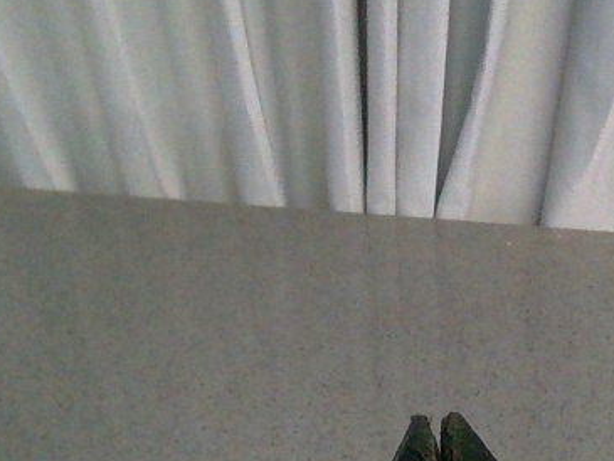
What distance separates point (281, 456) from point (32, 226)? Answer in cm. 42.7 cm
Report the depth value at point (510, 369). Answer in cm. 44.4 cm
Estimate how far from the lens point (281, 456) is. Answer in cm. 39.6 cm
